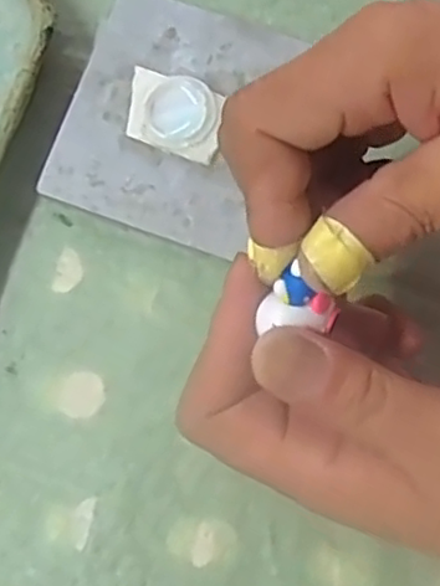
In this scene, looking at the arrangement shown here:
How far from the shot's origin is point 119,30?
32.4cm

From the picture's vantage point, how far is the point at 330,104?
200 mm

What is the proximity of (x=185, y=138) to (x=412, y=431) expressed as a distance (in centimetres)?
15.2

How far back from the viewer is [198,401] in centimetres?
23.9

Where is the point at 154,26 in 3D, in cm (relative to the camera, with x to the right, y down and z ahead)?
(-2.8, -11.4, 32.2)

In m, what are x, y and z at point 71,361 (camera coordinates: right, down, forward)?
(-0.056, 0.025, 0.316)

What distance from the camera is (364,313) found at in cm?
26.5

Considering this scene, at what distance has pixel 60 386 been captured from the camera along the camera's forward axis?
0.315m

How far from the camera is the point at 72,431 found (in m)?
0.312

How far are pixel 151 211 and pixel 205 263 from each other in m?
0.030

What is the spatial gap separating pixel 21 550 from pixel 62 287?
9.6cm

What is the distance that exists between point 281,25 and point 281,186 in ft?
0.469

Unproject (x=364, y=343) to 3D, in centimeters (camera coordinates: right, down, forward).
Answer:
(4.9, 1.7, 26.1)

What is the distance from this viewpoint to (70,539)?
11.96 inches

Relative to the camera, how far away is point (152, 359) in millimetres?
313

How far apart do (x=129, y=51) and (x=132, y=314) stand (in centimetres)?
11.0

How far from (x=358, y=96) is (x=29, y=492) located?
0.198 meters

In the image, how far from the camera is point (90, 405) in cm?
31.3
